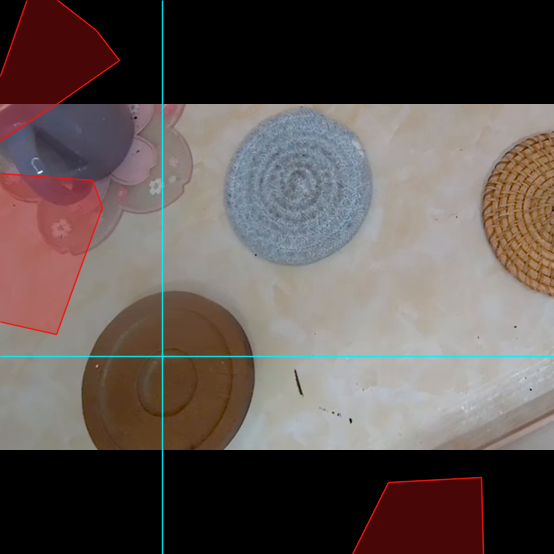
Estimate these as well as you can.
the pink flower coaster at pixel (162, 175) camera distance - 36.6 centimeters
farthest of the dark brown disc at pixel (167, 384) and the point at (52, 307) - the point at (52, 307)
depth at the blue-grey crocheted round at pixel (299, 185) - 32.2 centimeters
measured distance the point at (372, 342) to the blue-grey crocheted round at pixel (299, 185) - 11.4 centimeters
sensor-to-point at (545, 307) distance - 25.3 centimeters
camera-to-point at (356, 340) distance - 28.8 centimeters
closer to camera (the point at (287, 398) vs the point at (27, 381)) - the point at (287, 398)
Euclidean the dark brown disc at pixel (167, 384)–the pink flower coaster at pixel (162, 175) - 14.4 centimeters
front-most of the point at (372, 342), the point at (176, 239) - the point at (372, 342)
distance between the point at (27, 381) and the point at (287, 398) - 18.1 centimeters
